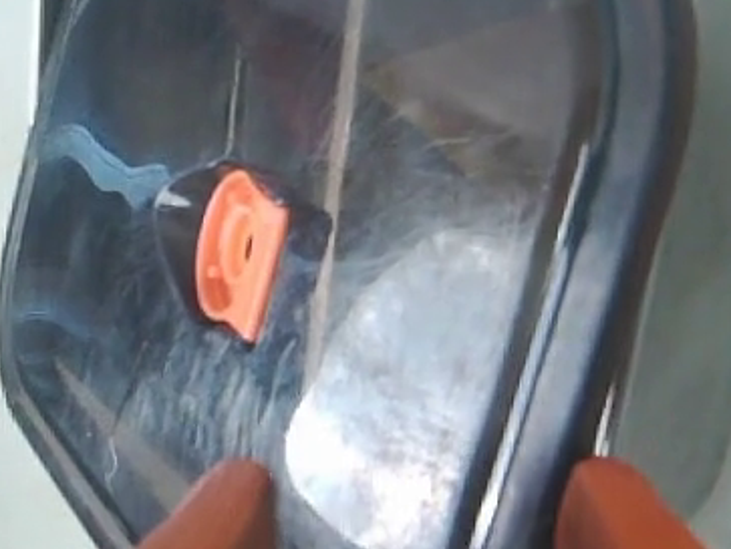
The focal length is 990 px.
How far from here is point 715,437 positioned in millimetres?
199

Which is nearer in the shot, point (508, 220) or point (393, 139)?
point (508, 220)

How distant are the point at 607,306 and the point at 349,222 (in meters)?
0.05

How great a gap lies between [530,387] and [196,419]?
0.279 feet

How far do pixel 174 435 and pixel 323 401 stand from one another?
49mm

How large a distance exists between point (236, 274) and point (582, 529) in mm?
94

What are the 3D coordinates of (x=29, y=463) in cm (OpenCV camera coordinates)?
(-17.2, 9.7, 52.5)

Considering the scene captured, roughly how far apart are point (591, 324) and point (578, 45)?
1.45 inches

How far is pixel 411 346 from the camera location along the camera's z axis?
0.14 m

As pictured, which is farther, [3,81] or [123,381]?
[3,81]

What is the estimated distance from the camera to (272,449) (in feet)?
0.55

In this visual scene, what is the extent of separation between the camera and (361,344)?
0.496 ft

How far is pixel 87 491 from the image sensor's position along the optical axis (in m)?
0.22

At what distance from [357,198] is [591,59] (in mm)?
47

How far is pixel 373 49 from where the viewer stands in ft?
0.53

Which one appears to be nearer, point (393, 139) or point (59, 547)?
point (393, 139)

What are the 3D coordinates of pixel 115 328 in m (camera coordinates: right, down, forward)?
(-0.054, 0.012, 0.220)

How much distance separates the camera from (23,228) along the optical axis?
26.6cm

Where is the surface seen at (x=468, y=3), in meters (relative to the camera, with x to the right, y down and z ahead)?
(0.015, -0.040, 0.144)

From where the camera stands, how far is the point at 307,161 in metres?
0.17

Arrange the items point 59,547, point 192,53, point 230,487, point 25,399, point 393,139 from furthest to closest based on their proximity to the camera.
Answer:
1. point 59,547
2. point 25,399
3. point 192,53
4. point 393,139
5. point 230,487

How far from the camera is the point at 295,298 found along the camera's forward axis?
16.7 centimetres

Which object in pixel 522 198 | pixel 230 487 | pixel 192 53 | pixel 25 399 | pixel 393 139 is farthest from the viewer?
pixel 25 399
